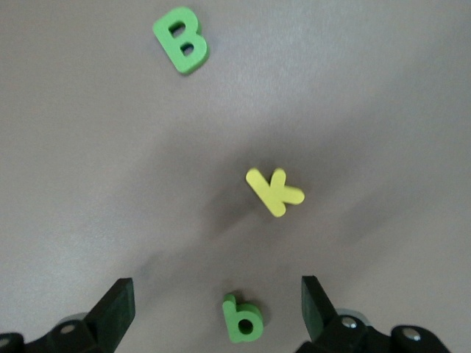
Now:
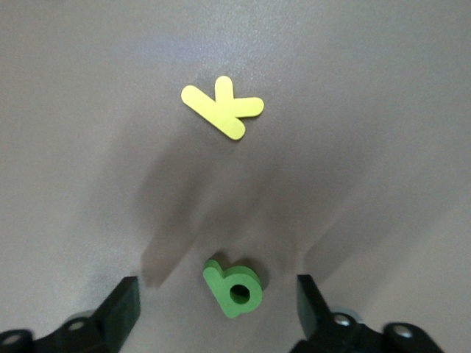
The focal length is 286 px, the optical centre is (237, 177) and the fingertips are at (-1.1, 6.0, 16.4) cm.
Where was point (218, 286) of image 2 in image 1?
[230, 316]
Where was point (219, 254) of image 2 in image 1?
[238, 292]
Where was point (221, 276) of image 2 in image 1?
[235, 310]
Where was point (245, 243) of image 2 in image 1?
[259, 287]
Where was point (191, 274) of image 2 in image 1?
[212, 301]
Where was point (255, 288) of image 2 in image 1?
[258, 325]
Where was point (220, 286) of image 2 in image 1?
[232, 317]
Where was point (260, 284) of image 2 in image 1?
[262, 323]
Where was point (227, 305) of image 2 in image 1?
[233, 332]
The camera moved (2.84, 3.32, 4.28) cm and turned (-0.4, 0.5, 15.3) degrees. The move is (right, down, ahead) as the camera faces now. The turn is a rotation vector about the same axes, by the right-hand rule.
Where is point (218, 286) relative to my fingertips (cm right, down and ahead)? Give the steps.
Same point in image 1: (230, 316)
Lens distortion: small
Corrected for the turn = (230, 316) rotated by (0.4, -0.5, -15.3) degrees = (264, 311)
Shift in x = 264 - 218 = 46 px
Pixels from centre = 264 - 237 = 27 px
Depth = (focal length * move right - pixels from centre * move ahead) / shift = (286 * 2.84 - 27 * 4.28) / 46 = (812.24 - 115.56) / 46 = 696.68 / 46 = 15.1 cm
Right of the camera = (x - centre x) * depth / focal length = (218 - 237) * 15.1 / 286 = -1.0 cm
Down from the camera = (y - centre y) * depth / focal length = (286 - 177) * 15.1 / 286 = 5.8 cm
Offset = (right, down, depth) - fingertips = (-1.0, 5.8, 15.1) - (-1.1, 6.0, 16.4) = (0.1, -0.2, -1.3) cm
Is that point where the fingertips would close? yes
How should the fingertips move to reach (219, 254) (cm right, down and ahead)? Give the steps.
Same point in image 1: (238, 292)
Lens distortion: small
Corrected for the turn = (238, 292) rotated by (0.4, -0.5, -15.3) degrees = (265, 286)
Shift in x = 265 - 219 = 46 px
Pixels from centre = 265 - 237 = 28 px
Depth = (focal length * move right - pixels from centre * move ahead) / shift = (286 * 2.84 - 28 * 4.28) / 46 = (812.24 - 119.84) / 46 = 692.4 / 46 = 15.1 cm
Right of the camera = (x - centre x) * depth / focal length = (219 - 237) * 15.1 / 286 = -1.0 cm
Down from the camera = (y - centre y) * depth / focal length = (254 - 177) * 15.1 / 286 = 4.1 cm
Offset = (right, down, depth) - fingertips = (-1.0, 4.1, 15.1) - (-1.1, 6.0, 16.4) = (0.1, -1.9, -1.3) cm
Is that point where the fingertips would close? no
